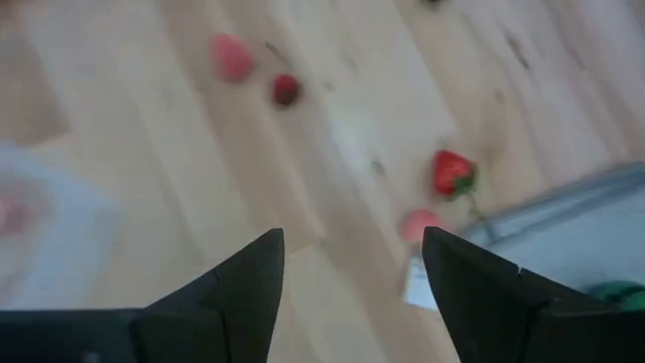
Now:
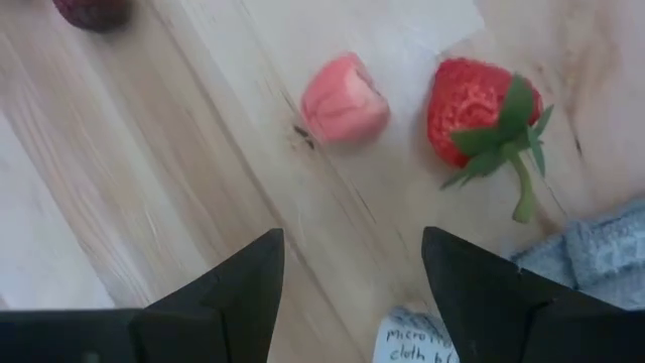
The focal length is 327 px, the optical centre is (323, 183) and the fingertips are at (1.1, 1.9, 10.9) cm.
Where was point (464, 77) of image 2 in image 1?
[450, 158]
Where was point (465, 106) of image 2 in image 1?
[453, 169]
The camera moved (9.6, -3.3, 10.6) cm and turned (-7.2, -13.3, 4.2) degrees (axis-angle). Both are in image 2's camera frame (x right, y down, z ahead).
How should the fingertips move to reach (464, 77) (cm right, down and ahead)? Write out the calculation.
In image 1: (450, 158)
Lens distortion: small
Corrected for the turn = (450, 158) rotated by (7.2, 13.3, -4.2) degrees = (548, 96)
Parallax in x = 548 - 464 = 84 px
Pixels from centre = 548 - 323 = 225 px
Depth = (focal length * move right - pixels from centre * move ahead) / parallax = (327 * 9.6 - 225 * 10.6) / 84 = (3139.2 - 2385) / 84 = 754.2 / 84 = 9.0 cm
Right of the camera = (x - centre x) * depth / focal length = (464 - 323) * 9.0 / 327 = 3.9 cm
Down from the camera = (y - centre y) * depth / focal length = (77 - 183) * 9.0 / 327 = -2.9 cm
Offset = (right, down, depth) - fingertips = (3.9, -2.9, 9.0) - (1.1, 1.9, 10.9) = (2.8, -4.8, -1.9) cm
Would the fingertips close on that exact spot? no
